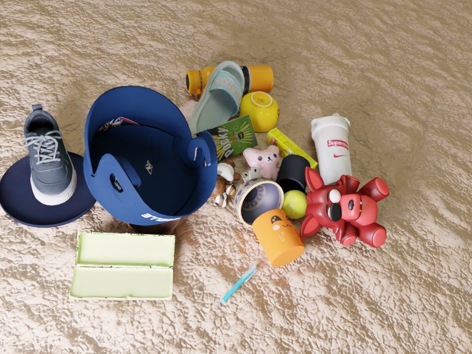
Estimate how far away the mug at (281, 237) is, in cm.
96.0
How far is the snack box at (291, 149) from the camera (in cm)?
113.4
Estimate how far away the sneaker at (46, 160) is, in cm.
93.8
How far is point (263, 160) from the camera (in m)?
1.060
